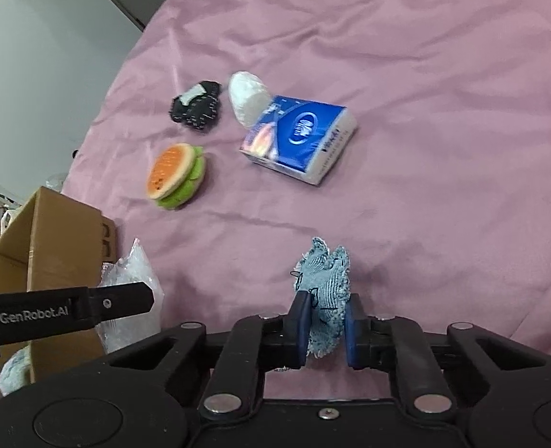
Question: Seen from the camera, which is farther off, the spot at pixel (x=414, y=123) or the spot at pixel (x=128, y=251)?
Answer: The spot at pixel (x=128, y=251).

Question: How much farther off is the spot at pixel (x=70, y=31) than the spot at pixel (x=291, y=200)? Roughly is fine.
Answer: Approx. 93 centimetres.

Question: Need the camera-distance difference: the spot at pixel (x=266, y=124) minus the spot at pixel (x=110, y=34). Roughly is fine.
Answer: Approx. -109 centimetres.

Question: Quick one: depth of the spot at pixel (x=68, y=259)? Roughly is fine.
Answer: Approx. 27 centimetres.

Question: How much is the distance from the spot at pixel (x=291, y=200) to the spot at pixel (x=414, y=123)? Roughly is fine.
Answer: Approx. 10 centimetres.

